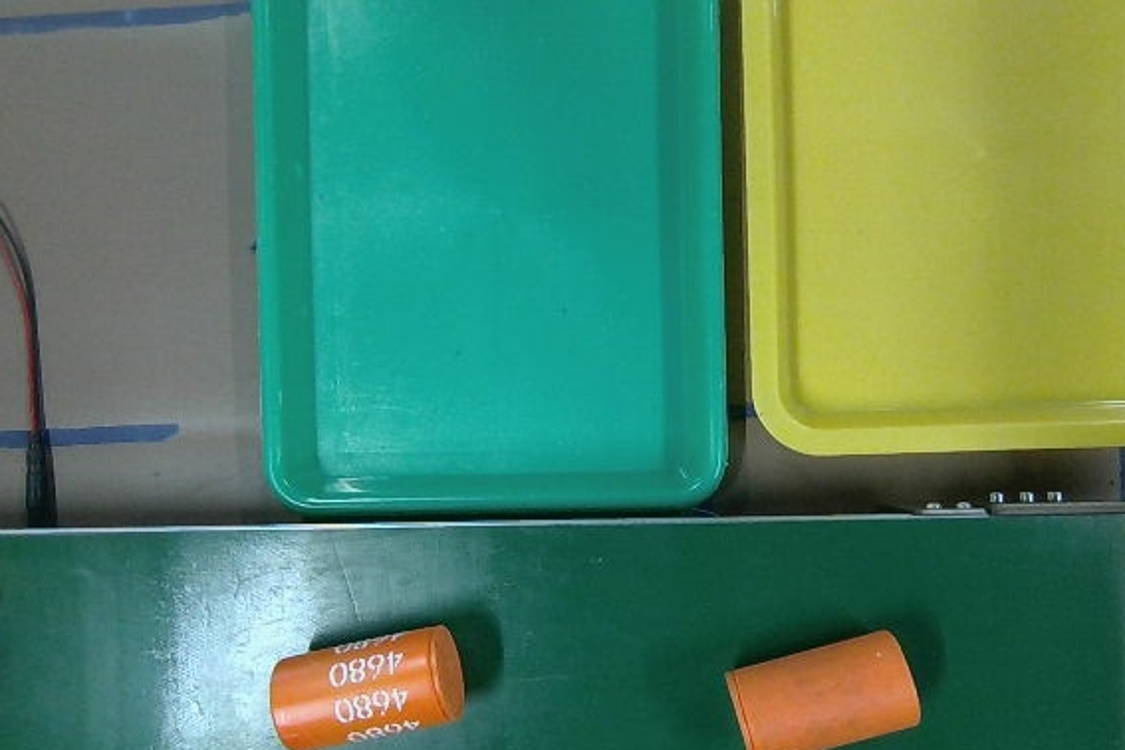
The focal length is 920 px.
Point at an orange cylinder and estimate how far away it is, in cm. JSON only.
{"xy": [383, 685], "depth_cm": 43.7}
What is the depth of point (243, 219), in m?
0.53
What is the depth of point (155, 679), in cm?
46.3
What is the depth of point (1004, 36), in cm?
50.6
